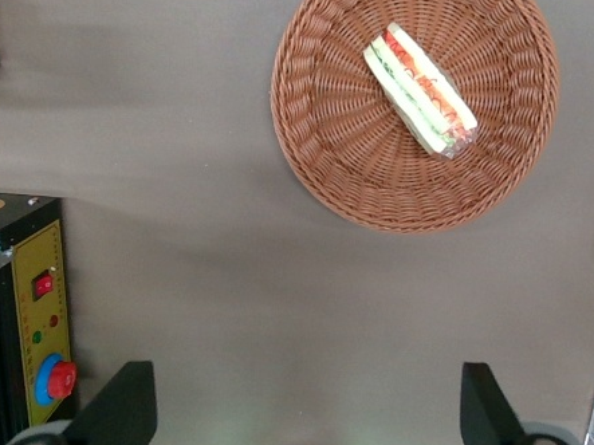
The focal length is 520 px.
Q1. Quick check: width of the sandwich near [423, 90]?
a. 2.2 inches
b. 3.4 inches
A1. a.

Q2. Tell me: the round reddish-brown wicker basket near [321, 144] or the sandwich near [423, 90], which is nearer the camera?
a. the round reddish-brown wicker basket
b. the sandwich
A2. b.

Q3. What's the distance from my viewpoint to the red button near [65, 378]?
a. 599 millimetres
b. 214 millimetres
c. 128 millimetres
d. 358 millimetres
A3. a.

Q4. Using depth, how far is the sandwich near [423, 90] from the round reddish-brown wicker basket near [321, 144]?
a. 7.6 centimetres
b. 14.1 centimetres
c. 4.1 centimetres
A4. b.

